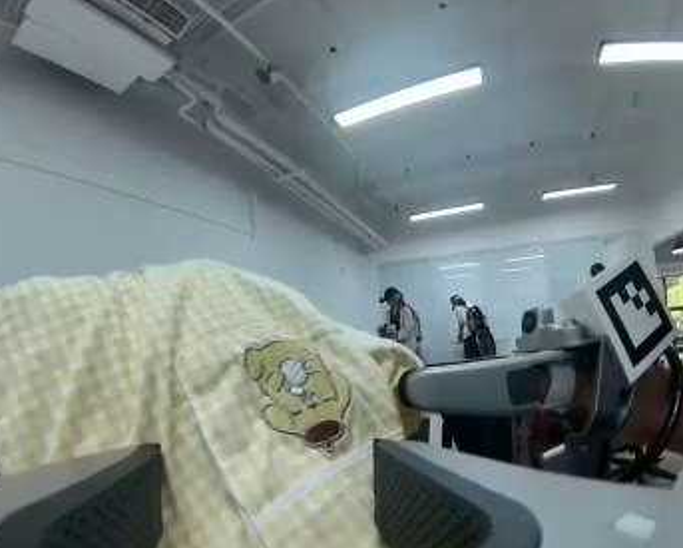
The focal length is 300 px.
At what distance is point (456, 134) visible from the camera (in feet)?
13.764

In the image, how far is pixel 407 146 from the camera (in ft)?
14.441

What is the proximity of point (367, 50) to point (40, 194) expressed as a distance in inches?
118.55

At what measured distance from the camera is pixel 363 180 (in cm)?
521.0

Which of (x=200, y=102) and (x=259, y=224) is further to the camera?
(x=259, y=224)

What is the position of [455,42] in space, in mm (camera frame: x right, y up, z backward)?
(1199, 2253, -2620)

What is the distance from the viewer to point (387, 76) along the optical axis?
3.020 meters

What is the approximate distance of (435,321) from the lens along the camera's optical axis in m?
5.563

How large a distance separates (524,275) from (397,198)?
8.825 feet

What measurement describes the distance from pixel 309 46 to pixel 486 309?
4.800 meters

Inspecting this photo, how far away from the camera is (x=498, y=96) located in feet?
11.210

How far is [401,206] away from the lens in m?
5.982

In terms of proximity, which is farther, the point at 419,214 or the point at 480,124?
the point at 419,214

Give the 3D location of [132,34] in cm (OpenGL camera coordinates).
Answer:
(-115.1, 149.6, -127.9)

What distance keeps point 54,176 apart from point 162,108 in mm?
1247

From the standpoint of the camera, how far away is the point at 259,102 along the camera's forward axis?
277.0cm

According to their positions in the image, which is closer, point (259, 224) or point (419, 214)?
point (259, 224)

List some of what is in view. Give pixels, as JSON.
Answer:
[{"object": "cloth", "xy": [233, 445]}]
